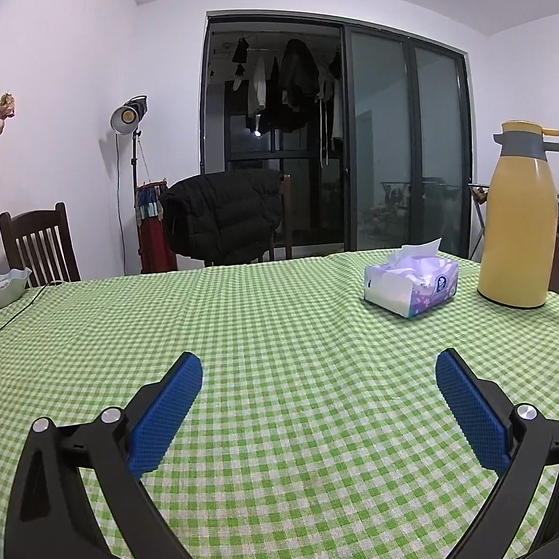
To close the gap between the tissue pack and the yellow thermos jug by moving only the tissue pack, which way should the arm slide it in the image, right or left?
Right
If someone pokes the left side of the tissue pack from the camera's perspective, does it slide closer or farther with respect to the yellow thermos jug?
Closer
